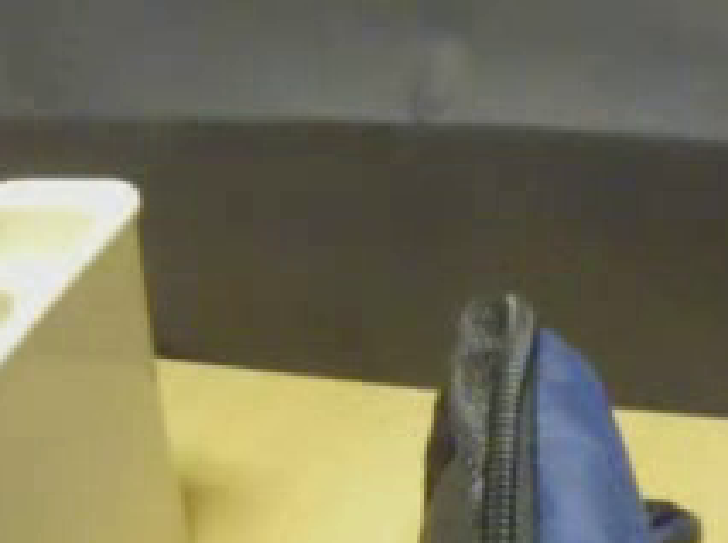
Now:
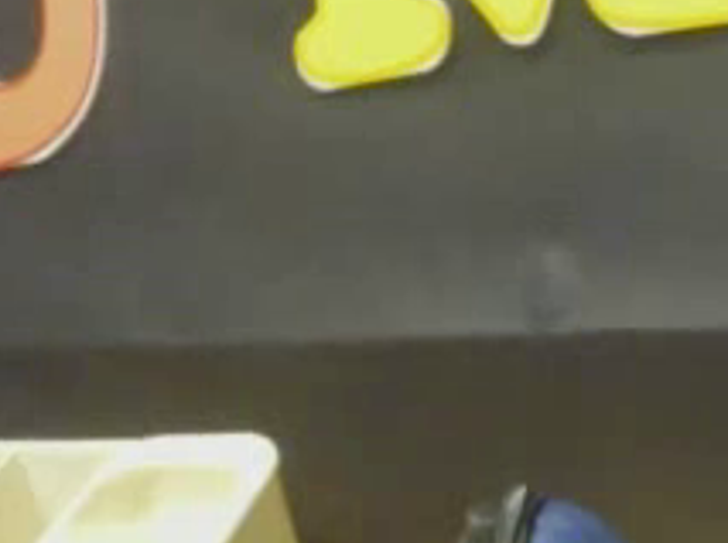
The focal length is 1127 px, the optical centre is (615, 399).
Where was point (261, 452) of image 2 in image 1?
[121, 198]
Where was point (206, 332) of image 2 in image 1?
[70, 106]
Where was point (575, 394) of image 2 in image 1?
[438, 200]
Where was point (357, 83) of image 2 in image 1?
out of view
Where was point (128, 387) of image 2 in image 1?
out of view
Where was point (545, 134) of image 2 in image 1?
out of view
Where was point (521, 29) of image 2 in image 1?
out of view
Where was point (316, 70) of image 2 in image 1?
out of view
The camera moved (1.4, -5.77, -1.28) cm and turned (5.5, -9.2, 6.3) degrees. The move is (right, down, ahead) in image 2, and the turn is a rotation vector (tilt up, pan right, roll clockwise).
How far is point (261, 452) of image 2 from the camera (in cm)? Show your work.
Same point in image 1: (121, 198)
Lens distortion: too large to triangulate
Estimated depth ≈ 48.5 cm
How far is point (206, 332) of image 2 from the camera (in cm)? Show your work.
Same point in image 1: (70, 106)
Lens distortion: too large to triangulate
Estimated depth ≈ 74.2 cm
